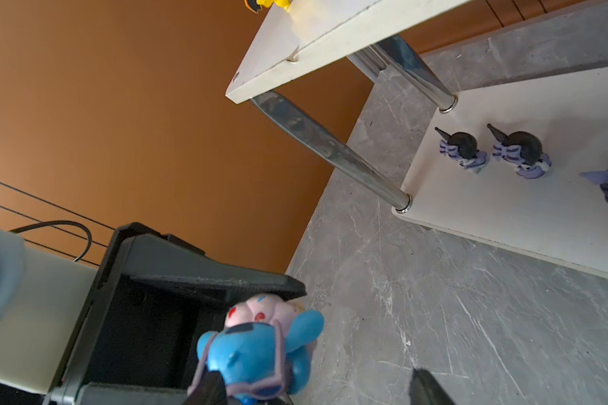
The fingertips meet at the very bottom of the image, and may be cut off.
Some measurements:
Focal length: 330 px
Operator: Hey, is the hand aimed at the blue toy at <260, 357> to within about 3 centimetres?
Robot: Yes
